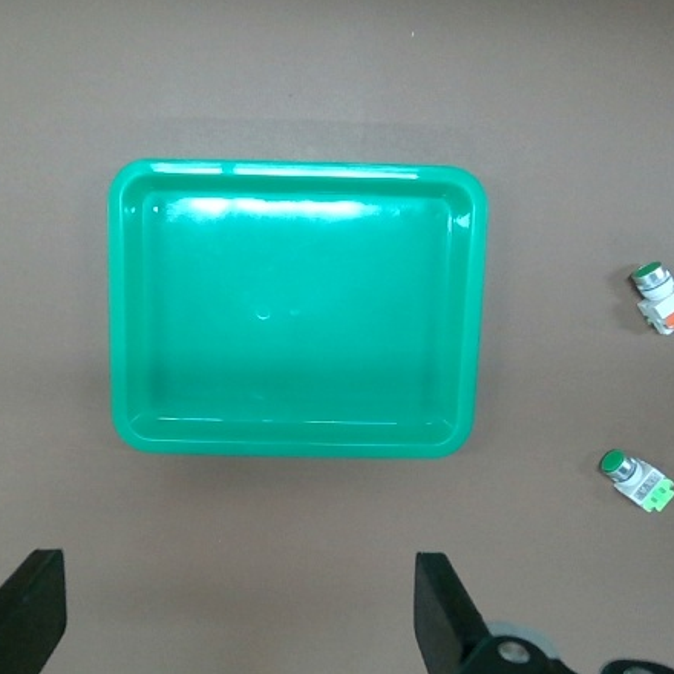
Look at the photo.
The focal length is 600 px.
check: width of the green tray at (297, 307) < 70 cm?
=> Yep.
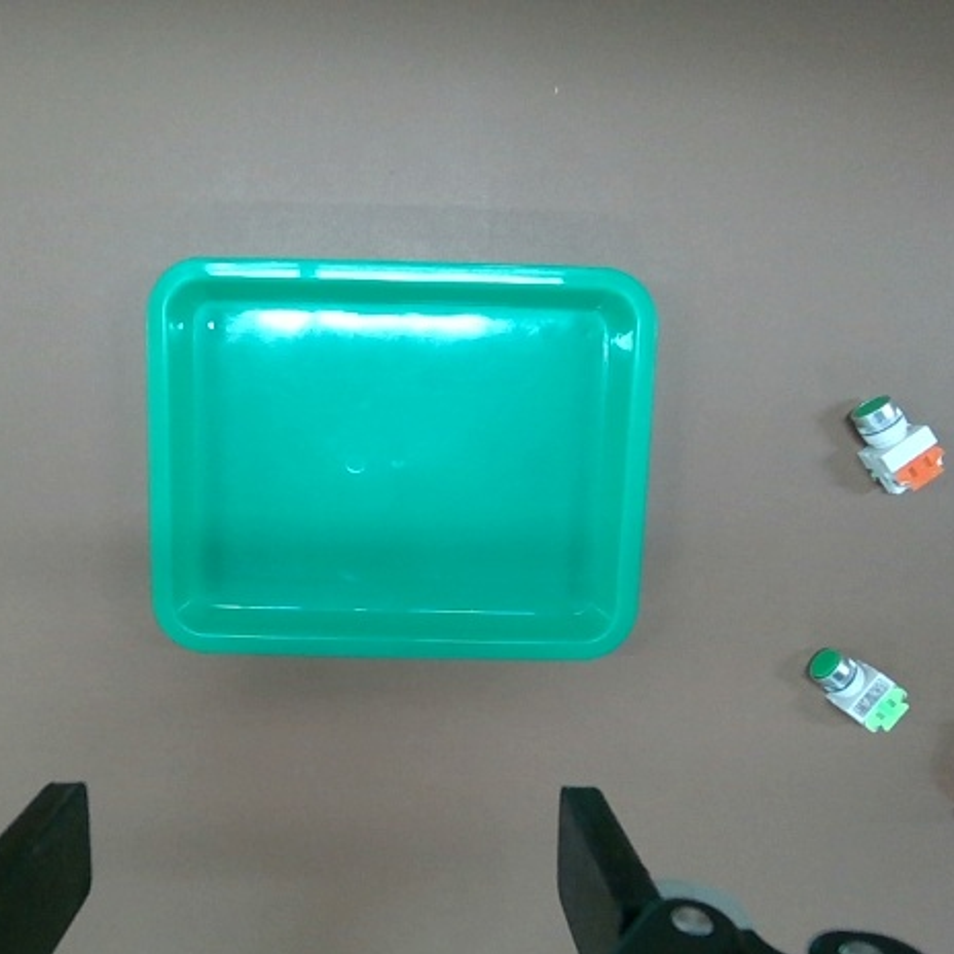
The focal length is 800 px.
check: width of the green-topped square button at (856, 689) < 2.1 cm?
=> Nope.
